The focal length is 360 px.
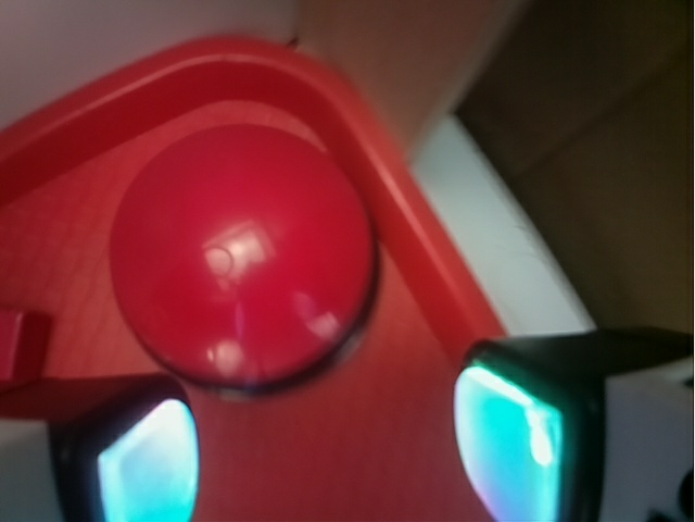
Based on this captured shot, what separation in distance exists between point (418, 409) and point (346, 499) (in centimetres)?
3.8

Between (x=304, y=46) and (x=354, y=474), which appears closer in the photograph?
(x=354, y=474)

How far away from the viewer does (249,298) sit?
3.55 inches

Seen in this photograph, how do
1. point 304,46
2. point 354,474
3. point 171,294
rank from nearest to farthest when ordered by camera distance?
point 171,294, point 354,474, point 304,46

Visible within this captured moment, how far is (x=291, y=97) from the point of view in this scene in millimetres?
135

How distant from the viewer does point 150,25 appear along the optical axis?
112mm

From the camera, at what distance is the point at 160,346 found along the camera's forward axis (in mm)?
88

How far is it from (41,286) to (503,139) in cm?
19.2

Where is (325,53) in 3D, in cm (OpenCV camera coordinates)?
(-0.2, -8.1, 13.3)

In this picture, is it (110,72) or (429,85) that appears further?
(110,72)

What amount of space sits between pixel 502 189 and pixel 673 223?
65 millimetres

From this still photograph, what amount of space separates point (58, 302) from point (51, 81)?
0.245 feet

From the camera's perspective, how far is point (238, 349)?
8.9 centimetres

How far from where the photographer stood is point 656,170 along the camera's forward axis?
0.353 ft

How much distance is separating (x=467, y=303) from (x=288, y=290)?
6.3cm

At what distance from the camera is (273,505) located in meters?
0.113

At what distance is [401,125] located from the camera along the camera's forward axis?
0.114m

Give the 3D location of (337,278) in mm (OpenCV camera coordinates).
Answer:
(2, 3, 96)

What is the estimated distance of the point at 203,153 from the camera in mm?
100

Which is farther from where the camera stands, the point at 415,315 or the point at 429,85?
the point at 415,315

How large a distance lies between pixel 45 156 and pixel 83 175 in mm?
14

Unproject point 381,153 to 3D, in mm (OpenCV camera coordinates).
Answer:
(18, -39, 125)

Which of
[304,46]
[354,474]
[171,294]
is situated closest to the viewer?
[171,294]
